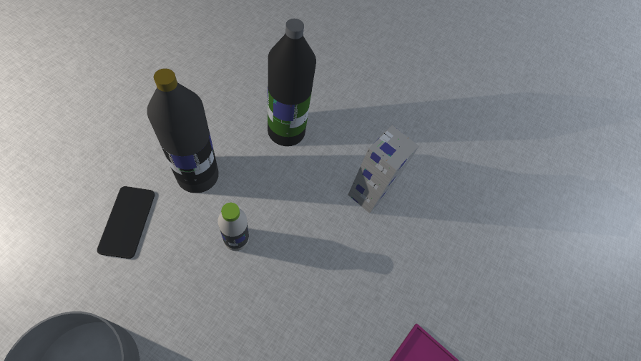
depth of the bottle at column 233, row 227
Report lengths in m. Answer in JSON. -> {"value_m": 0.686}
What's the distance to the box at column 381, row 167 from the camera position? Report lengths in m. Answer in JSON. -> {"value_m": 0.708}
How much is the distance from the bottle at column 233, row 227 to the box at column 381, row 167? Report lengths in m. Answer in JSON. -> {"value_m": 0.280}
From the camera, how far is the surface at column 230, row 209? Report lengths in m. Answer in JSON. -> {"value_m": 0.667}
How far into the scene is the surface at column 242, row 41, counting from the camera? Report lengths in m. Answer in JSON. -> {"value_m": 1.032}
